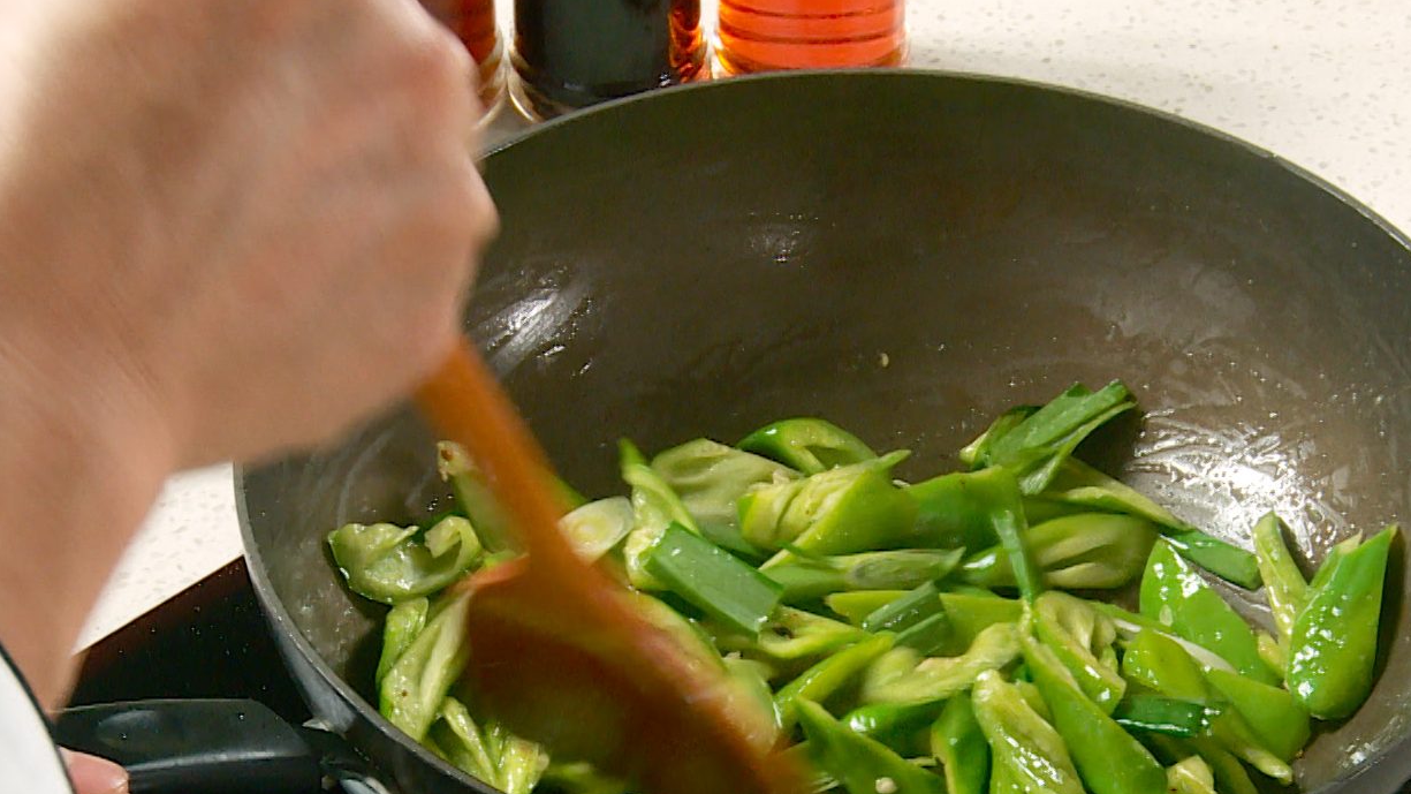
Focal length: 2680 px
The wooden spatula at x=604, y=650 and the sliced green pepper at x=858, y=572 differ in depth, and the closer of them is the wooden spatula.
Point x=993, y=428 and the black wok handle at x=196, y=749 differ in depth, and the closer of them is the black wok handle at x=196, y=749.
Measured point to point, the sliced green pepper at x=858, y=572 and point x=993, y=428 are 2.9 inches apart.
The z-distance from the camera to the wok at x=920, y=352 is 31.9 inches.
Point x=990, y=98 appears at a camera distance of 30.2 inches.
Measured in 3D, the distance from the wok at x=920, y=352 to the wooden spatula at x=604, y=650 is 7.8 inches.
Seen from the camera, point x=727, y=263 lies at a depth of 31.1 inches.
